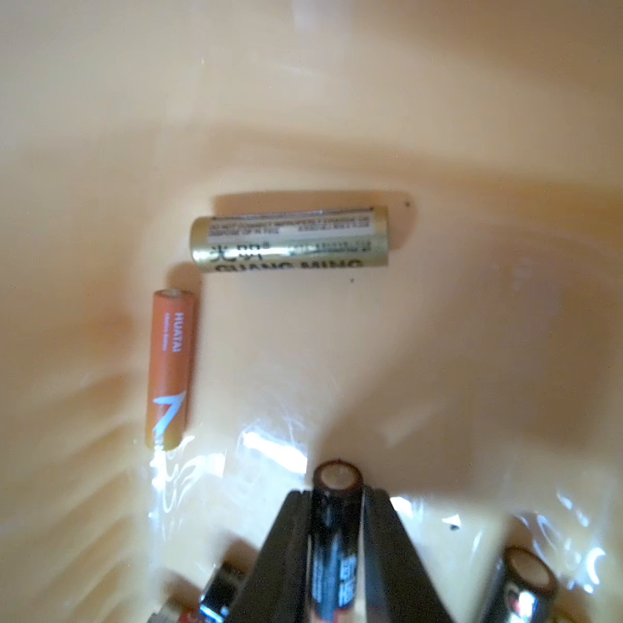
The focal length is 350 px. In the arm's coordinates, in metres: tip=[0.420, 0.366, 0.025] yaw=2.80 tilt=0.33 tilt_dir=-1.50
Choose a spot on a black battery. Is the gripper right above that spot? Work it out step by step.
Black battery: pixel (335, 517)
Going straight down, the gripper lands at: (332, 509)
Error right in the picture ≈ 0.002 m
Error up in the picture ≈ 0.006 m, after correcting for the viewing angle (in raw pixels, the point is below the landing spot)
Picture right, in the arm's axes = (cos(yaw), sin(yaw)) = (cos(2.80), sin(2.80)) = (-0.942, 0.335)
Picture up, in the arm's axes = (-sin(yaw), cos(yaw)) = (-0.335, -0.942)
Move = error right × picture right + error up × picture up = 0.002 × (-0.942, 0.335) + 0.006 × (-0.335, -0.942) = (-0.004, -0.005) m
Target = tip + move = (0.420, 0.366) + (-0.004, -0.005) = (0.416, 0.361) m
Length of the move = √((-0.004)² + (-0.005)²) = 0.006 m
Lined up (within 0.02 m)? 0.006 < 0.02, so yes
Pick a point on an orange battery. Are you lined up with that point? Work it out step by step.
Orange battery: pixel (170, 368)
Going straight down, the gripper lands at: (332, 509)
Error right in the picture ≈ -0.045 m
Error up in the picture ≈ 0.035 m
Picture right, in the arm's axes = (cos(yaw), sin(yaw)) = (cos(2.80), sin(2.80)) = (-0.942, 0.335)
Picture up, in the arm's axes = (-sin(yaw), cos(yaw)) = (-0.335, -0.942)
Move = error right × picture right + error up × picture up = -0.045 × (-0.942, 0.335) + 0.035 × (-0.335, -0.942) = (0.031, -0.048) m
Target = tip + move = (0.420, 0.366) + (0.031, -0.048) = (0.451, 0.318) m
Length of the move = √(0.031² + (-0.048)²) = 0.057 m
Lined up (within 0.02 m)? 0.057 ≥ 0.02, so no
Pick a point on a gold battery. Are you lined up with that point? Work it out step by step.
Gold battery: pixel (289, 243)
Going straight down, the gripper lands at: (332, 509)
Error right in the picture ≈ -0.010 m
Error up in the picture ≈ 0.066 m
Picture right, in the arm's axes = (cos(yaw), sin(yaw)) = (cos(2.80), sin(2.80)) = (-0.942, 0.335)
Picture up, in the arm's axes = (-sin(yaw), cos(yaw)) = (-0.335, -0.942)
Move = error right × picture right + error up × picture up = -0.010 × (-0.942, 0.335) + 0.066 × (-0.335, -0.942) = (-0.013, -0.066) m
Target = tip + move = (0.420, 0.366) + (-0.013, -0.066) = (0.407, 0.300) m
Length of the move = √((-0.013)² + (-0.066)²) = 0.067 m
Lined up (within 0.02 m)? 0.067 ≥ 0.02, so no
